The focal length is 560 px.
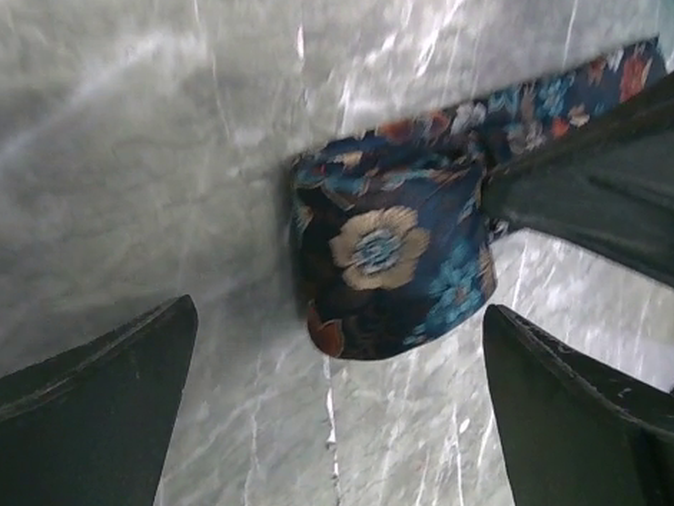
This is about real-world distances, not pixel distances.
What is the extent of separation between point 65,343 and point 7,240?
1.13 inches

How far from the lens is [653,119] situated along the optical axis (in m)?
0.156

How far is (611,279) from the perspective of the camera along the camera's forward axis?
1.266 feet

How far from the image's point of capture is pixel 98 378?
3.84 inches

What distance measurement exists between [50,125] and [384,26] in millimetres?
119

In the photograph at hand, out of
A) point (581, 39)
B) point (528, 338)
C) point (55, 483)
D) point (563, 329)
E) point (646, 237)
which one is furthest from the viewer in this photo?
point (563, 329)

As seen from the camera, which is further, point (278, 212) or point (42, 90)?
point (278, 212)

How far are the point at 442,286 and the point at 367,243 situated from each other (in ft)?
0.091

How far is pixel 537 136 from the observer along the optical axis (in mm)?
255

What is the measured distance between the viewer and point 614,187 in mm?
168

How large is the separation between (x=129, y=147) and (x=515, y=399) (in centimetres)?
11.1

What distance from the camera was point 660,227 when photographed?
171 millimetres

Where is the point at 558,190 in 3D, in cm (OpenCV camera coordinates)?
(7.0, -2.0, 17.4)

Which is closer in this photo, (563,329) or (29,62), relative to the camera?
(29,62)

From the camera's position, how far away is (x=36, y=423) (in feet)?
0.262

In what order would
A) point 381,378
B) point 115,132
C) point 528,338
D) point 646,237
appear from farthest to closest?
1. point 381,378
2. point 646,237
3. point 115,132
4. point 528,338

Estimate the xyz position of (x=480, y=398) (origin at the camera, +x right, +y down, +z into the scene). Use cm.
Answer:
(7.3, 7.4, 28.3)

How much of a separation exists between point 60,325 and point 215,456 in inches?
2.60

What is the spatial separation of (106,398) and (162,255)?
0.060m

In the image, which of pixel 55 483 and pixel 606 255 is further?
pixel 606 255

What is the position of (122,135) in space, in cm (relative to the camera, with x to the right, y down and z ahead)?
(-5.4, -3.0, 14.2)

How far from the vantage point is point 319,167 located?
173mm

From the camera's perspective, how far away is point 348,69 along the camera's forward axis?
0.190m
